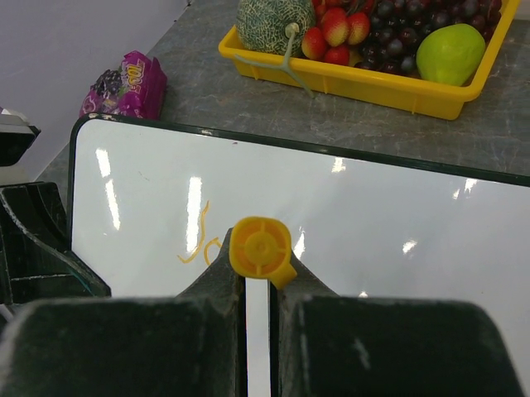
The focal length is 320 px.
Prompt: Looking at the yellow end cap @ (260, 240), would the yellow tray @ (416, 95) have to come closer to the camera or go farther from it to end up there?
Response: Closer

Prompt: If the robot picked up the whiteboard @ (378, 229), would it need to carry it left or right to reach the yellow end cap @ (260, 240)?
Response: Left

Prompt: quick depth q: does the whiteboard @ (378, 229) need to go farther from the cam or closer to the cam to get to the yellow tray @ (416, 95)?
Response: Farther

